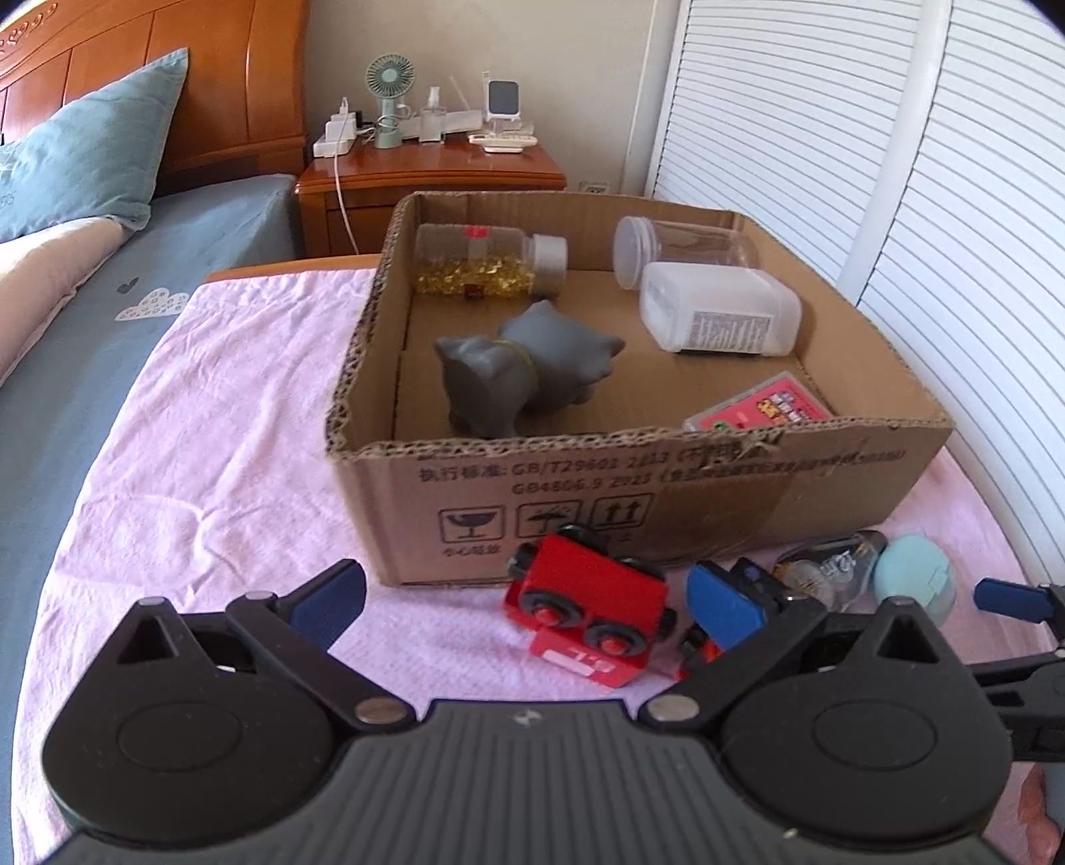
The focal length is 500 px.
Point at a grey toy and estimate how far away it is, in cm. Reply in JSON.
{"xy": [545, 361], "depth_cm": 19.8}
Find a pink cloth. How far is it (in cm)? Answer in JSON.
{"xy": [208, 497], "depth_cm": 20.0}
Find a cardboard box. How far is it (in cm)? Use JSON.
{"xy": [441, 509], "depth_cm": 14.6}
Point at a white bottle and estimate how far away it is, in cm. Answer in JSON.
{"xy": [693, 307], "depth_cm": 25.0}
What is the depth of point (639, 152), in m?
1.117
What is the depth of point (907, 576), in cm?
17.7
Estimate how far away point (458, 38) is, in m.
0.838
